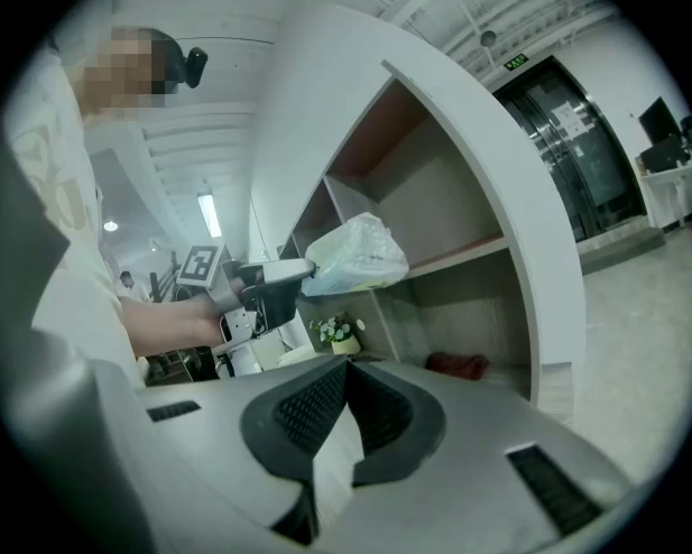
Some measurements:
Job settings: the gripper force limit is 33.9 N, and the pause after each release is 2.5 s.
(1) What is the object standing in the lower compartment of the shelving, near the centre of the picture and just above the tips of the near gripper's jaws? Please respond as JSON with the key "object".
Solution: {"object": "potted plant"}
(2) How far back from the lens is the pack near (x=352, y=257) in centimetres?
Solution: about 20.6cm
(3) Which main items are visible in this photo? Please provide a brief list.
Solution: Shelving unit, plastic-wrapped pack, potted plant, person, grippers, door
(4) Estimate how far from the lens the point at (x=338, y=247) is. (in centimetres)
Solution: about 22.9cm
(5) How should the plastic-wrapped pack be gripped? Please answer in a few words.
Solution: Gently, without crushing or tearing the wrapping
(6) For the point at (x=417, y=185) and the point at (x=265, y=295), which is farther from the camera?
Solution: the point at (x=417, y=185)
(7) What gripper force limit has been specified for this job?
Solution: 33.9 N
